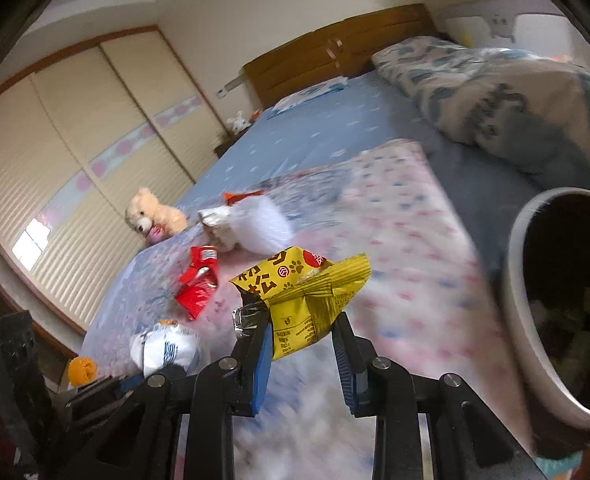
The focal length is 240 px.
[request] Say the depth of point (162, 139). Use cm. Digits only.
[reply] 173.5
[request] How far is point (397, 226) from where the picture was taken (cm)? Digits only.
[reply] 21.9
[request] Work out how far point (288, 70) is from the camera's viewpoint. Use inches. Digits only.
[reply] 71.3
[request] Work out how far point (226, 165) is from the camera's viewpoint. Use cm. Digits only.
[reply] 115.1
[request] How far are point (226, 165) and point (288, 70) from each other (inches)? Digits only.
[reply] 53.8
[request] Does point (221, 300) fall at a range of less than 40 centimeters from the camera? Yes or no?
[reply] Yes.
